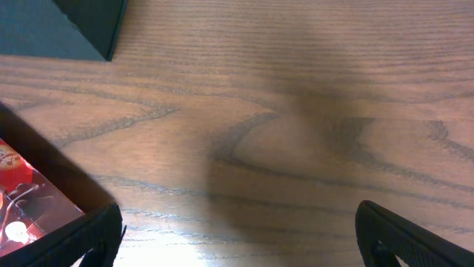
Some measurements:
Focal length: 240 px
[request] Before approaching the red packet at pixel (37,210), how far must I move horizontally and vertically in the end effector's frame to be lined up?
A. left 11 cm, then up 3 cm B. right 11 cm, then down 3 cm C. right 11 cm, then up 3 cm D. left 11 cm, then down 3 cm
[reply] D.
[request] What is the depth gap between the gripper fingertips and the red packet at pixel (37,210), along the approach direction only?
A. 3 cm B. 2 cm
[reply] A.
